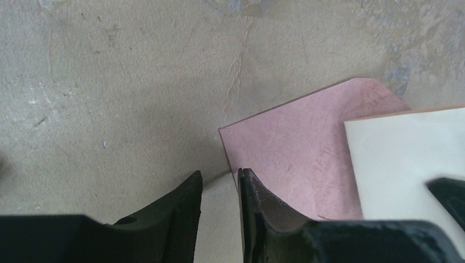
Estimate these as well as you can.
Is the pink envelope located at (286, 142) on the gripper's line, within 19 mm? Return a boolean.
false

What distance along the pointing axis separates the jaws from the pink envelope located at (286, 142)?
1.1 in

